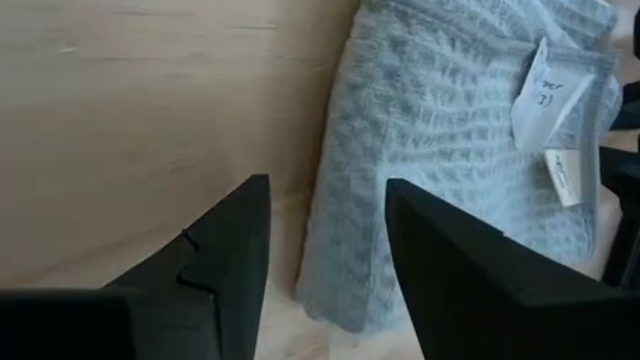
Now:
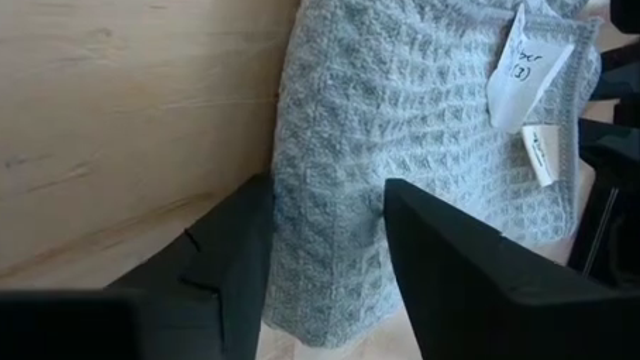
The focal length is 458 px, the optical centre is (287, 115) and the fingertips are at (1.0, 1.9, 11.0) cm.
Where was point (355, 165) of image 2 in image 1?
[392, 172]
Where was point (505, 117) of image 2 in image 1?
[528, 140]
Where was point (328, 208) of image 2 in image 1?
[368, 208]
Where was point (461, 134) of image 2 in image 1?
[486, 153]
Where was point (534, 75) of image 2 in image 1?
[556, 102]
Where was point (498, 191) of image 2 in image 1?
[522, 209]
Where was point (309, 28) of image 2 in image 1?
[358, 55]
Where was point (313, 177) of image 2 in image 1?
[356, 180]
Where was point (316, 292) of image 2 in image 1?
[356, 283]
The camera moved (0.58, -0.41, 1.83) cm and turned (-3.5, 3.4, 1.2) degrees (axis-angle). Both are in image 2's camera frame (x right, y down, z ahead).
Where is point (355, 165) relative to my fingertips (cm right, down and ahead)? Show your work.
Match in image 1: (392, 172)
Lens distortion: small
Without the rotation = (392, 172) rotated by (3.5, -3.4, -1.2) degrees = (364, 141)
Disparity in y = 141 − 165 = -24 px
Pixels from centre = 141 − 115 = 26 px
Depth = (focal length × move down − pixels from centre × move ahead) / disparity = (458 × (-0.41) − 26 × 1.83) / (-24) = (-187.78 − 47.58) / (-24) = -235.36 / (-24) = 9.8 cm
Right of the camera = (x − centre x) × depth / focal length = (355 − 287) × 9.8 / 458 = 1.5 cm
Down from the camera = (y − centre y) × depth / focal length = (165 − 115) × 9.8 / 458 = 1.1 cm
Offset = (right, down, depth) − fingertips = (1.5, 1.1, 9.8) − (1.0, 1.9, 11.0) = (0.5, -0.8, -1.2) cm
Would the fingertips close on that exact spot? maybe
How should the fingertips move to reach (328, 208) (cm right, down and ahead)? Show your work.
Match in image 1: (368, 208)
Lens distortion: small
Without the rotation = (368, 208) rotated by (3.5, -3.4, -1.2) degrees = (341, 177)
Disparity in y = 177 − 208 = -31 px
Pixels from centre = 177 − 115 = 62 px
Depth = (focal length × move down − pixels from centre × move ahead) / disparity = (458 × (-0.41) − 62 × 1.83) / (-31) = (-187.78 − 113.46) / (-31) = -301.24 / (-31) = 9.7 cm
Right of the camera = (x − centre x) × depth / focal length = (328 − 287) × 9.7 / 458 = 0.9 cm
Down from the camera = (y − centre y) × depth / focal length = (208 − 115) × 9.7 / 458 = 2.0 cm
Offset = (right, down, depth) − fingertips = (0.9, 2.0, 9.7) − (1.0, 1.9, 11.0) = (-0.1, 0.1, -1.3) cm
Would the fingertips close on that exact spot? yes
